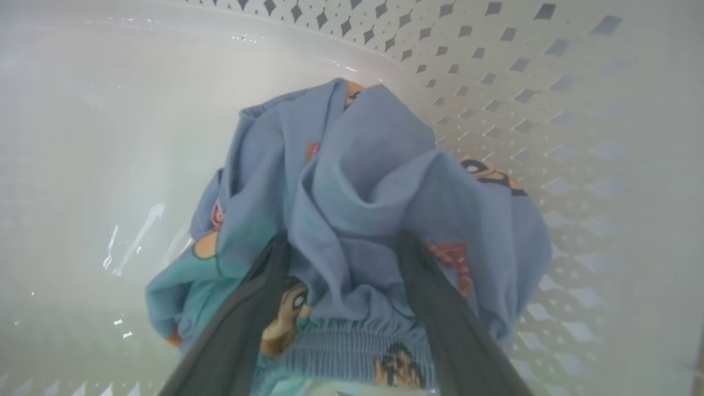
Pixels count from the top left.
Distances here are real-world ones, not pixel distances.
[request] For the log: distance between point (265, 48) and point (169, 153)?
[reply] 7.3 centimetres
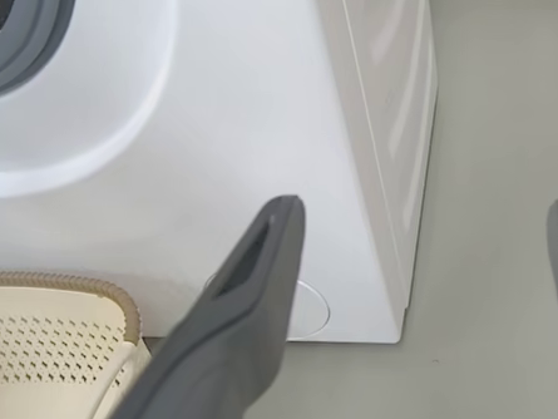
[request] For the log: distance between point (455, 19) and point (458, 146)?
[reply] 30.1 centimetres
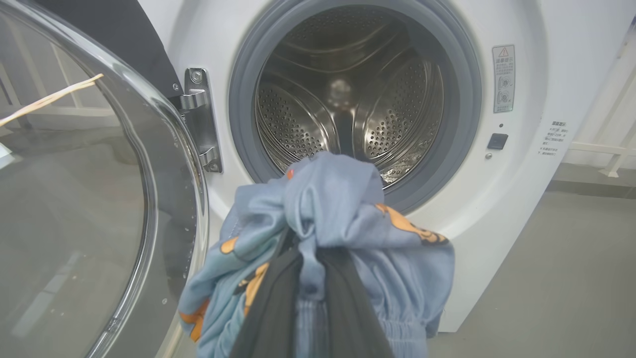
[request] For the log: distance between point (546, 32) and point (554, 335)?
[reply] 68.0 centimetres
